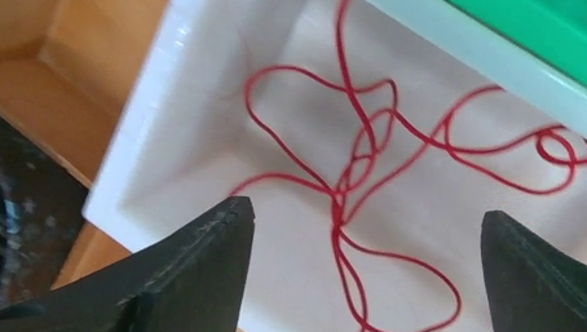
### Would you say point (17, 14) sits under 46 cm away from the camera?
Yes

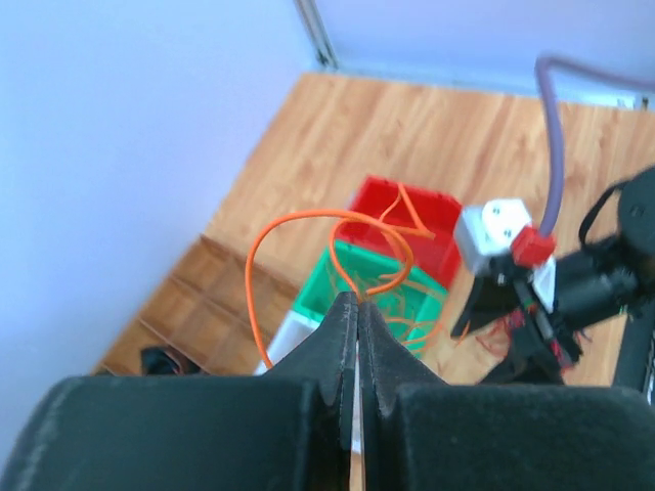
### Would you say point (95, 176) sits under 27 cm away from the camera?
No

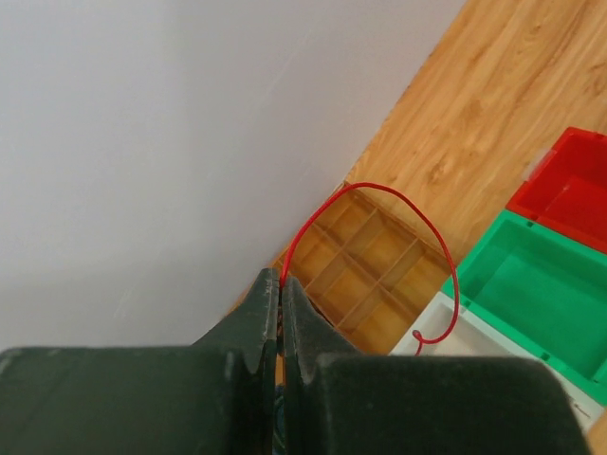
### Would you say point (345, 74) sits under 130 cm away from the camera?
Yes

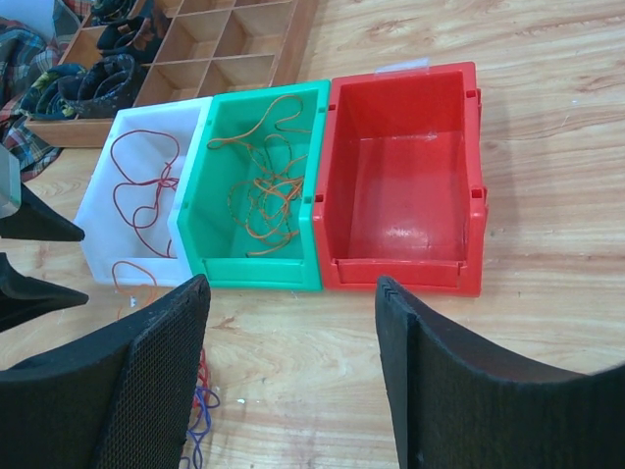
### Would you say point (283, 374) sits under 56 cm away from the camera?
Yes

